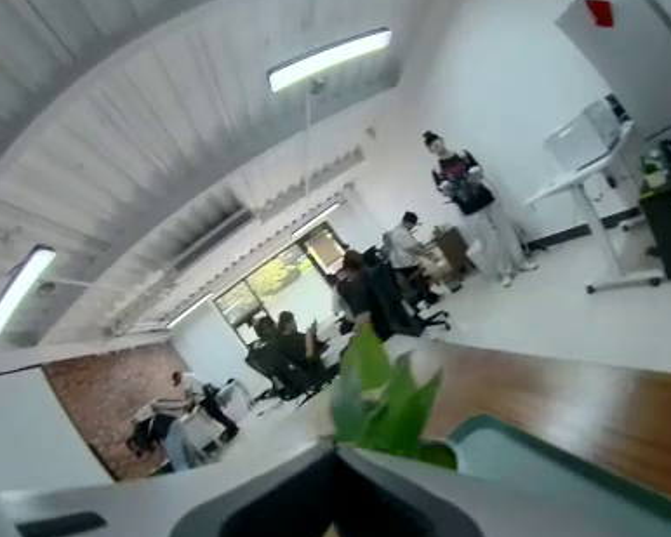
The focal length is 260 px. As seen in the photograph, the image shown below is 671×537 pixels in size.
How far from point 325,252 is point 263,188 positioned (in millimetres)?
1759

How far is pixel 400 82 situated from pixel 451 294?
319.1 centimetres

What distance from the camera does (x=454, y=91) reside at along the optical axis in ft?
9.162

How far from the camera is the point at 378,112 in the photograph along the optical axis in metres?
4.261

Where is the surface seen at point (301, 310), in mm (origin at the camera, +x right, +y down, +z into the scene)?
(-665, 808, 5050)

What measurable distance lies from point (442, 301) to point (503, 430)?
12.482ft

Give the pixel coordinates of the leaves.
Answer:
(378, 383)

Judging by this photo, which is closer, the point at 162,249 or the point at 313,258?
the point at 162,249

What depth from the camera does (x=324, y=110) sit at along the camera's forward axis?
3251 millimetres

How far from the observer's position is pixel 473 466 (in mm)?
240

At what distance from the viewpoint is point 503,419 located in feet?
0.859

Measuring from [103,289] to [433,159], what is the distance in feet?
17.203

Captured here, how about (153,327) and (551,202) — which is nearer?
(551,202)

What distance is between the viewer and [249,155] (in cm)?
299.7

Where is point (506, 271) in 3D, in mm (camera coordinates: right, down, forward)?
(2025, -8, 2816)

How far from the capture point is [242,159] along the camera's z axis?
2977 millimetres

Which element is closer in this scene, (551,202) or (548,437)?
(548,437)

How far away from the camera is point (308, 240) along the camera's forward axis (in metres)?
5.303
